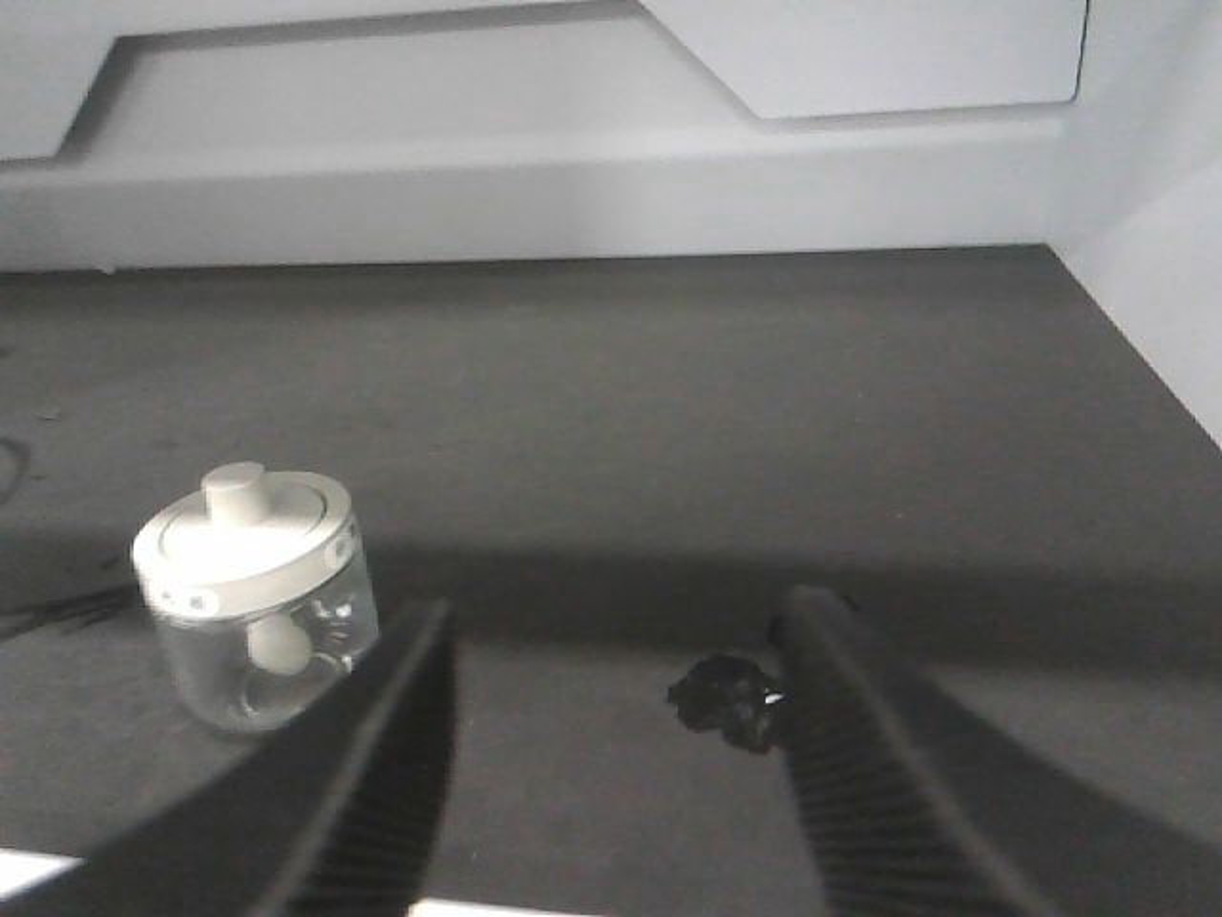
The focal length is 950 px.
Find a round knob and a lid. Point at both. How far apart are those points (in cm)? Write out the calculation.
Round knob: at (235, 488), depth ~ 35.8 cm
Lid: at (256, 539), depth ~ 35.7 cm
Difference in the image plane ~ 2.1 cm
Depth difference = 35.8 - 35.7 = 0.1 cm
Distance = sqrt(difference in the image plane**2 + depth difference**2) = sqrt(2.1**2 + 0.1**2) = 2.1 cm
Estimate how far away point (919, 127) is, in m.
0.848
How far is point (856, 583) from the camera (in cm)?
44.2
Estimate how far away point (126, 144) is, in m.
1.004
